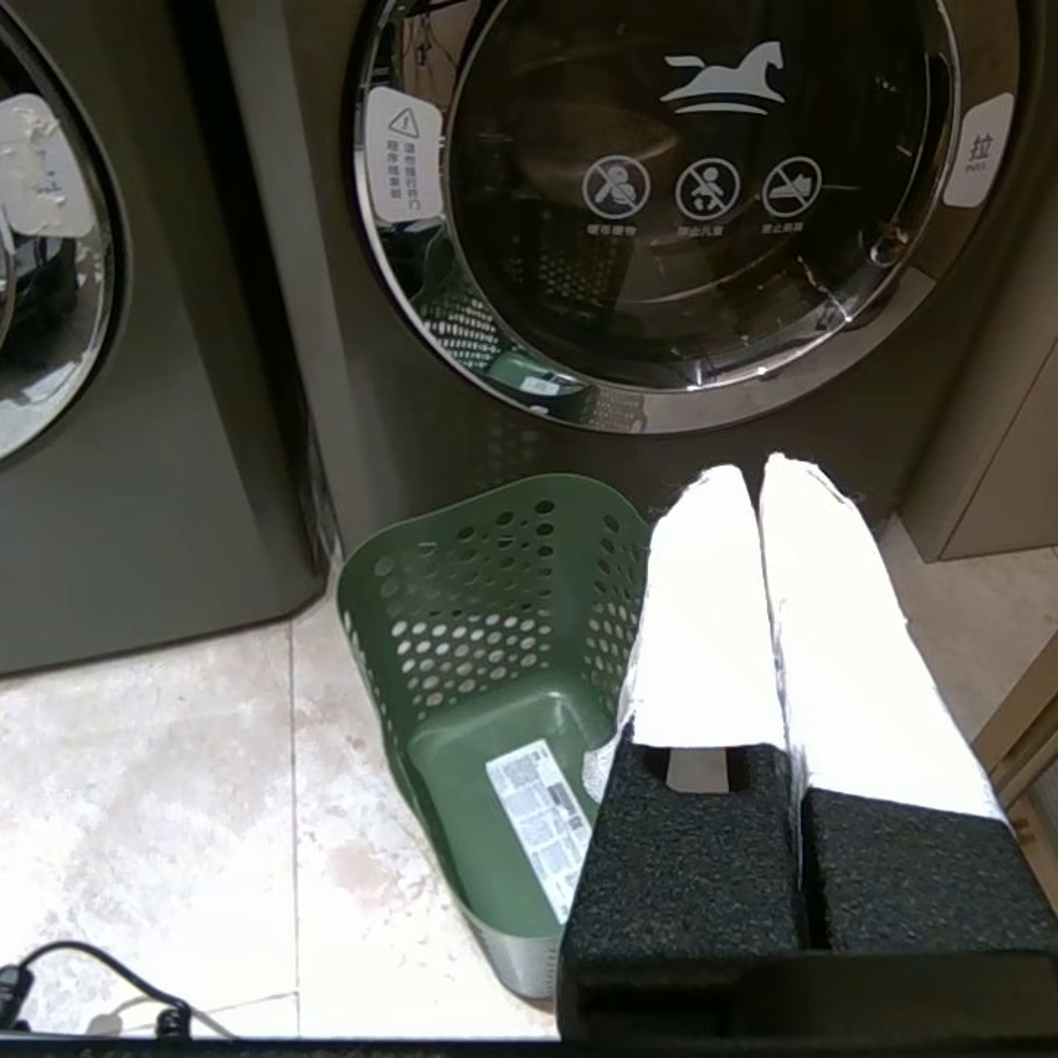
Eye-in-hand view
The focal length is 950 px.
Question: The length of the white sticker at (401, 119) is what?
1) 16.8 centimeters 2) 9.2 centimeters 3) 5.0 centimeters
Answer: 2)

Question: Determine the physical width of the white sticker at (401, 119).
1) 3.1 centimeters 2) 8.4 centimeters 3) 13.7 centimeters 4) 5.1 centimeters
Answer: 4)

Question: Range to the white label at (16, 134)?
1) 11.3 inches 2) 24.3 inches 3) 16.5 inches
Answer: 2)

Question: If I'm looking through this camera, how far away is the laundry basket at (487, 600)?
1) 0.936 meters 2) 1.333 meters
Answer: 1)

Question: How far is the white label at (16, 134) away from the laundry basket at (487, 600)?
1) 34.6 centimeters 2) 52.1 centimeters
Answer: 2)

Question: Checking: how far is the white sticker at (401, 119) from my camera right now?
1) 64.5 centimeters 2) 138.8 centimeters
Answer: 1)

